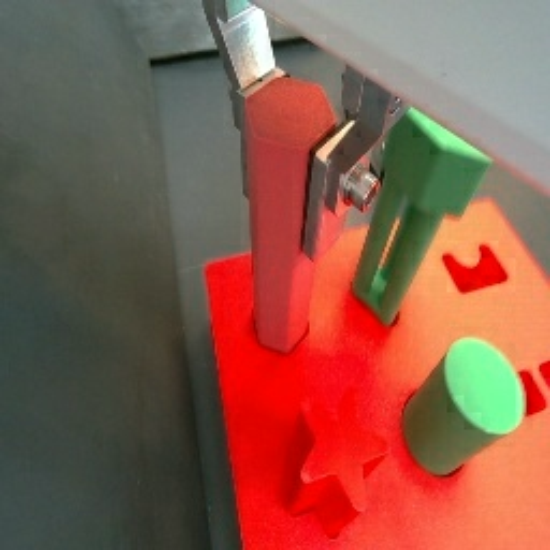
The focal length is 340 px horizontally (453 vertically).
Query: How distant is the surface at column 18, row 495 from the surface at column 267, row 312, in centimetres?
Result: roughly 11.6 cm
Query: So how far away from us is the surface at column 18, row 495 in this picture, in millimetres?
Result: The surface at column 18, row 495 sits about 128 mm away.
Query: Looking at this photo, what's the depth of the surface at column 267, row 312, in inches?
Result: About 6.8 in.
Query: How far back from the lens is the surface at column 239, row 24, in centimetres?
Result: About 11.4 cm.
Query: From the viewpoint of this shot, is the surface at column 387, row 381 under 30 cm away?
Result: Yes
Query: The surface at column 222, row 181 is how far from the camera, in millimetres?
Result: Roughly 334 mm.
